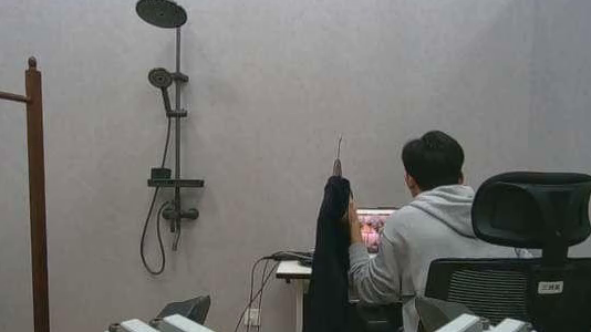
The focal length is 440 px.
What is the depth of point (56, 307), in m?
2.373
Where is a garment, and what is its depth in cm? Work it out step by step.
Location: (325, 303)
Edge pixels: (314, 258), (348, 259)
Size in pixels = sqrt((348 - 314)^2 + (259 - 258)^2) = 34 px
Actual size: about 11.0 cm
Depth = focal length * actual size / size in pixels = 440 * 11.0 / 34 = 142.4 cm
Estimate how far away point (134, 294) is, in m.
2.383
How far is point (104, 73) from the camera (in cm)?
233.0
